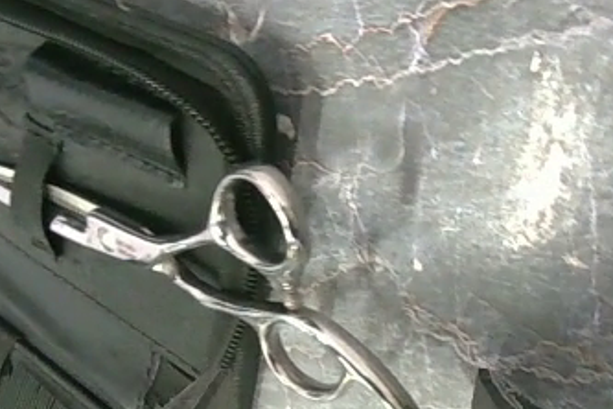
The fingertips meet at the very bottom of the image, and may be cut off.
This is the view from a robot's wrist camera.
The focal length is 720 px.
By how much, and which way, is the scissors off to the side of the gripper in inches? A rough figure will do. Write numbers in words. -> left three inches
After a 5 inches push forward along its pointing axis, is the end effector still shy of the scissors? Write 1 for yes and 0 for no. -> 0
